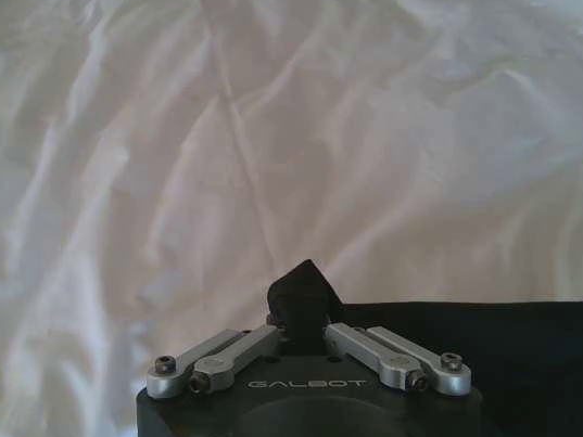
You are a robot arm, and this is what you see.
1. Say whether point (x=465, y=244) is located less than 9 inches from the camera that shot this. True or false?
False.
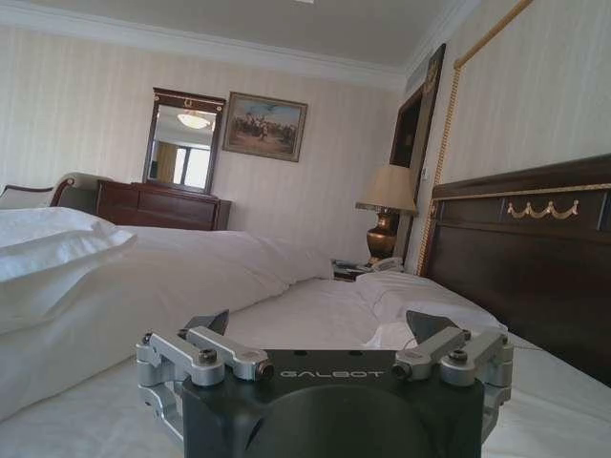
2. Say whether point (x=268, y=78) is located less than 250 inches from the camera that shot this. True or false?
True.
